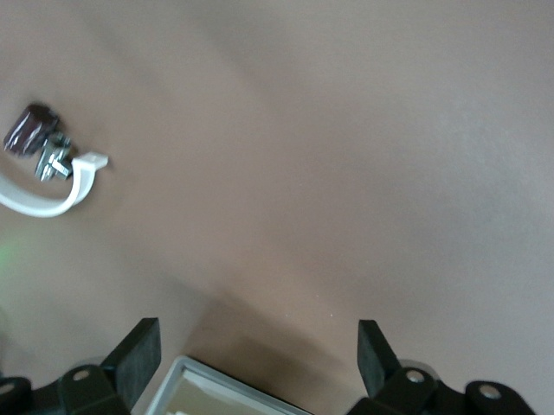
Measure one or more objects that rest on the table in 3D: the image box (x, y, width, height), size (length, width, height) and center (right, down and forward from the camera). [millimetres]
1. metal connector: [35, 131, 38, 51], [60, 34, 19], [-241, -50, 372] mm

